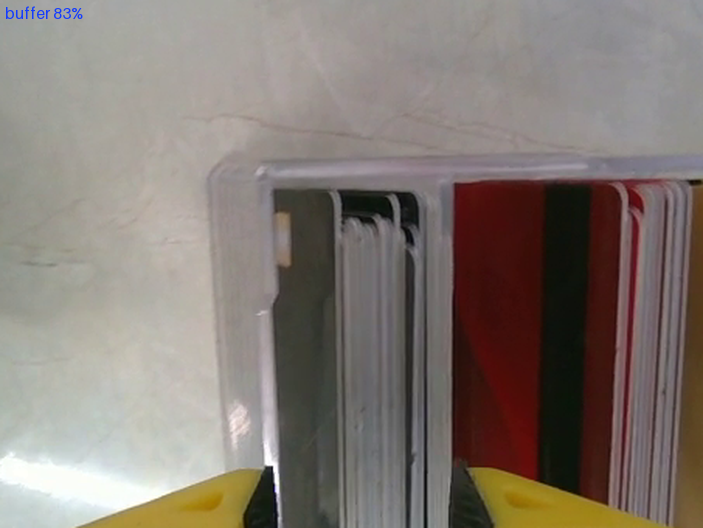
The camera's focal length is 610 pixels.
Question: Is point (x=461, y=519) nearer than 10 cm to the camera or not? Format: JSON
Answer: {"estimate": true}

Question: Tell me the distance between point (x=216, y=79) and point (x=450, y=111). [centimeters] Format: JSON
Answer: {"estimate_cm": 6.0}

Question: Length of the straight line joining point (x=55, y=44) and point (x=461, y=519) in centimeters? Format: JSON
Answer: {"estimate_cm": 14.3}

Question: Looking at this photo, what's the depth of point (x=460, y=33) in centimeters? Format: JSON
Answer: {"estimate_cm": 15.4}

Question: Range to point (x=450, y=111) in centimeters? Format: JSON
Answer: {"estimate_cm": 15.7}

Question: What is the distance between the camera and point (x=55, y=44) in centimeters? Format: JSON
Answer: {"estimate_cm": 15.1}

